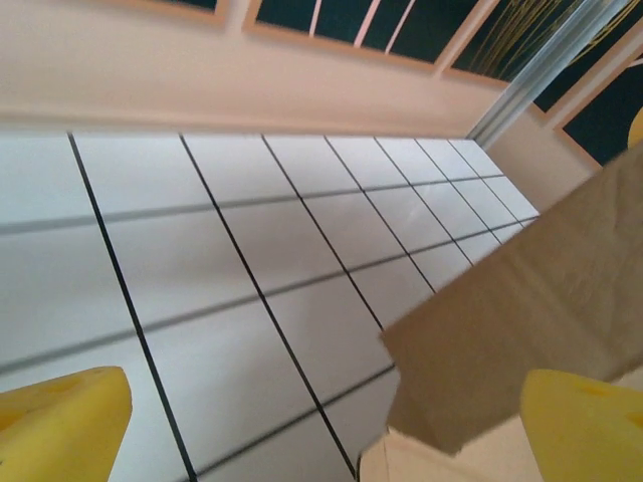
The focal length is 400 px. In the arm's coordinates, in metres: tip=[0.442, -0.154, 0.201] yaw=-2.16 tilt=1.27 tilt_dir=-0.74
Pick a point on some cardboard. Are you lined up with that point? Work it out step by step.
Cardboard: at (555, 300)
Where the gripper would land if lowered vertically: below the picture
Offset right in the picture ≈ 0.083 m
Offset up in the picture ≈ 0.043 m
Picture right, in the arm's axes = (cos(yaw), sin(yaw)) = (cos(-2.16), sin(-2.16)) = (-0.556, -0.831)
Picture up, in the arm's axes = (-sin(yaw), cos(yaw)) = (0.831, -0.556)
Move = offset right × picture right + offset up × picture up = 0.083 × (-0.556, -0.831) + 0.043 × (0.831, -0.556) = (-0.010, -0.093) m
Target = tip + move = (0.442, -0.154) + (-0.010, -0.093) = (0.432, -0.247) m
Distance to move = √((-0.010)² + (-0.093)²) = 0.094 m
Lined up (within 0.02 m)? 0.094 ≥ 0.02, so no
